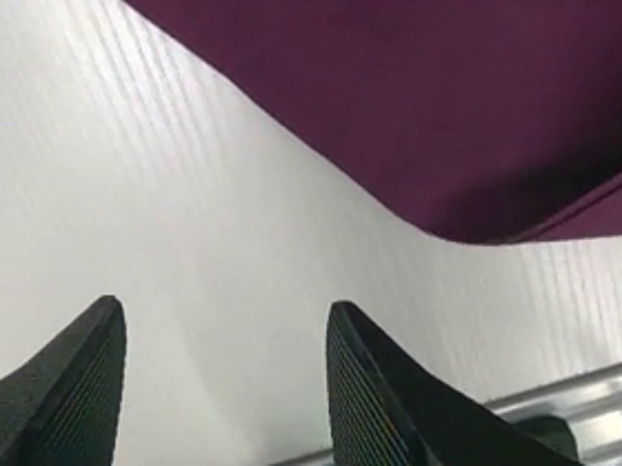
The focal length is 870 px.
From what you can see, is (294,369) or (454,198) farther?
(294,369)

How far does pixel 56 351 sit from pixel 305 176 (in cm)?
19.0

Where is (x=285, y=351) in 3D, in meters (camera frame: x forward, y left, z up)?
(0.342, 0.011, -0.046)

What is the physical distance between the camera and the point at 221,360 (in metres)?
0.340

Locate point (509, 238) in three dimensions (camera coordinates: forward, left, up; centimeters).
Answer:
(32.1, -7.1, -0.2)

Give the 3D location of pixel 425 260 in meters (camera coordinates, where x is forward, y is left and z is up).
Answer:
(0.328, -0.042, -0.010)

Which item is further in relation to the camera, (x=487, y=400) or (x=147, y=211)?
(x=487, y=400)

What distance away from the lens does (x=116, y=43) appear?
262 millimetres

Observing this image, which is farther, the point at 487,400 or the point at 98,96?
the point at 487,400

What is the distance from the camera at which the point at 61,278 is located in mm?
306

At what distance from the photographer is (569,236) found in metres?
0.322

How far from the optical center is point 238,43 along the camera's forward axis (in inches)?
10.54

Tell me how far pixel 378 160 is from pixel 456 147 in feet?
0.089

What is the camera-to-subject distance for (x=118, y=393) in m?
0.142

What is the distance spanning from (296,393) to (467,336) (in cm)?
7.2

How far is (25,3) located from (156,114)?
0.054 meters

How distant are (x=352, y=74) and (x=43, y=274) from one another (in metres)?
0.130

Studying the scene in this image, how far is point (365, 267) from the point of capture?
1.066ft

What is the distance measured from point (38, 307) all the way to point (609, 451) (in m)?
0.258

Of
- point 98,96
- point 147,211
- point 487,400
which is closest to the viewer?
point 98,96

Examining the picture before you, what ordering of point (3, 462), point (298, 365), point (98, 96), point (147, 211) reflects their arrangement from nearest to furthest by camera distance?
point (3, 462) → point (98, 96) → point (147, 211) → point (298, 365)

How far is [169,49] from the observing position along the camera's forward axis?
26.6cm

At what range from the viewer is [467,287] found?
0.338m
